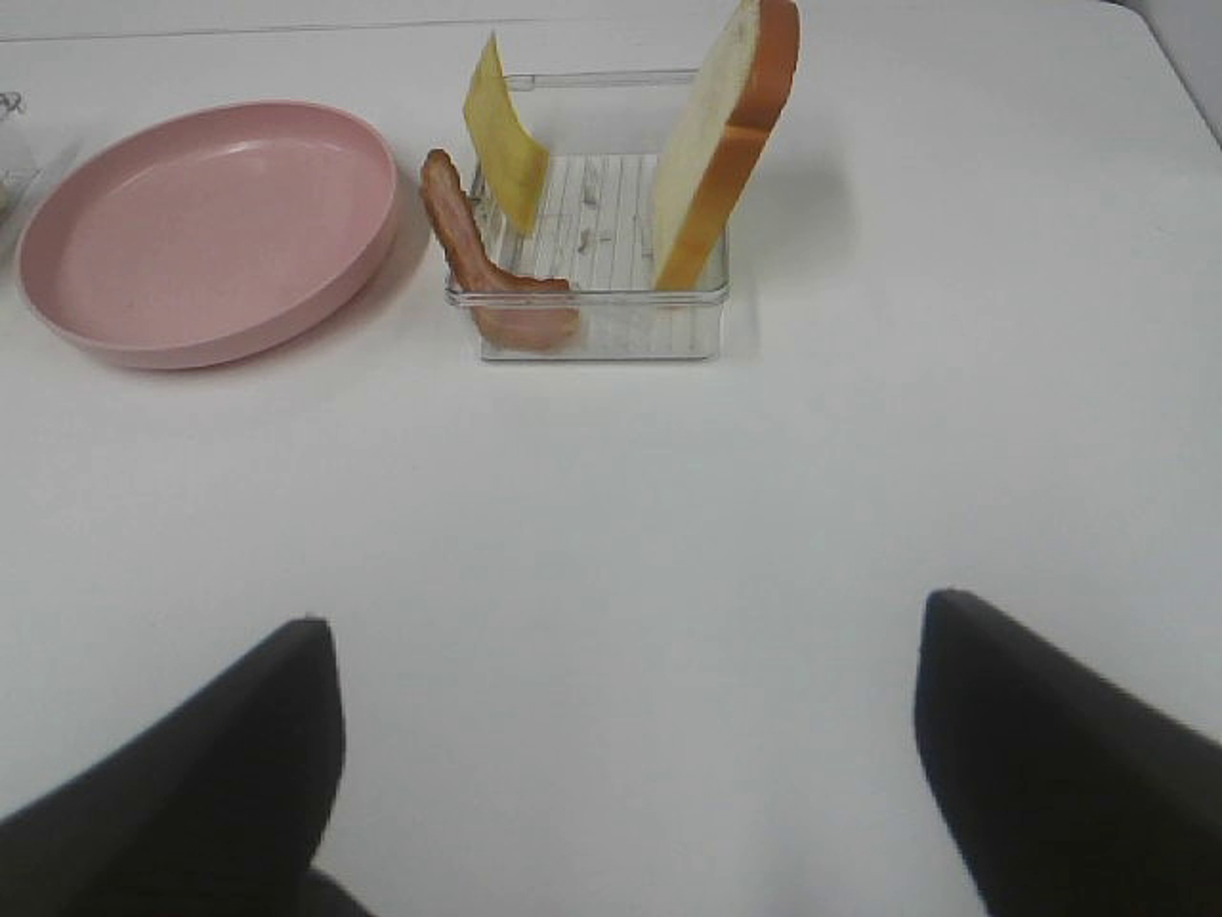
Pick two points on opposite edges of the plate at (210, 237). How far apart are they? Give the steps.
Actual size ≈ 20.1 cm
Opposite edges: (28, 298), (397, 175)
Size in pixels = √((397 - 28)² + (298 - 175)²) = 389 px
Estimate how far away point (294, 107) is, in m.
0.585
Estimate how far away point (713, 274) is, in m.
0.459
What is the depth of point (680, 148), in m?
0.493
